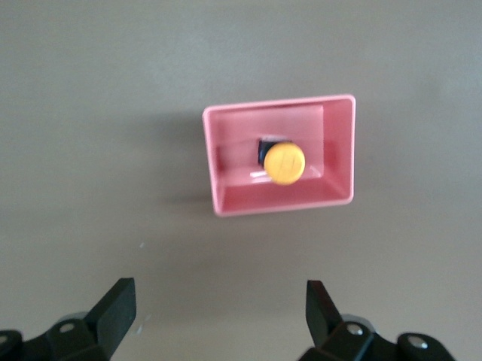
Input: Is the closest approach of the TCP's axis to the yellow button within 5 centimeters?
Output: no
Input: Which direction along each gripper axis, and how far, to get the fingertips on the pink tray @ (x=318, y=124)?
Output: 10.3 centimeters right, 10.6 centimeters up and 19.6 centimeters forward, gripper frame.
Input: What's the forward offset of the yellow button from the fingertips along the tool axis?
Output: Something like 11.8 centimeters.
